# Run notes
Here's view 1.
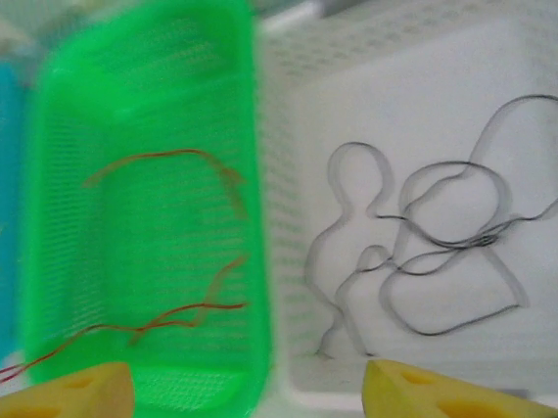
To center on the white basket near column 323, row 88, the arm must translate right.
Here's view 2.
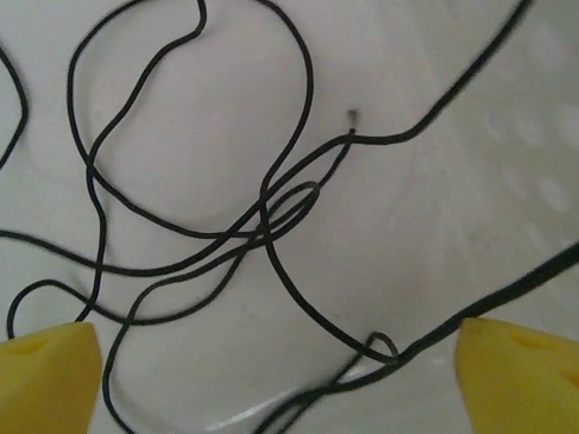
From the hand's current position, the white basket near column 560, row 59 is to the right.
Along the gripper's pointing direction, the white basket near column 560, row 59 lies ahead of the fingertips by 62 millimetres.
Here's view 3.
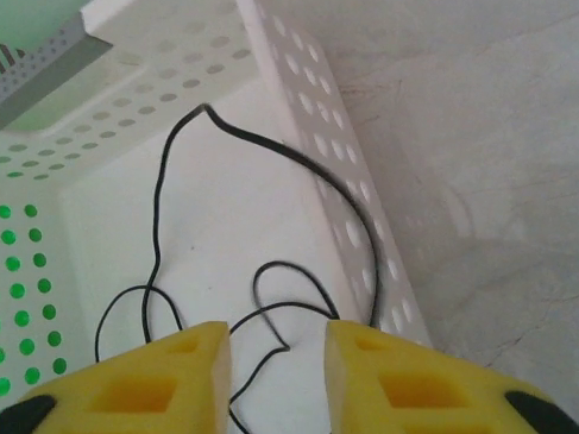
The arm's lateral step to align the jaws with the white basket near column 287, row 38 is 4 millimetres to the right.
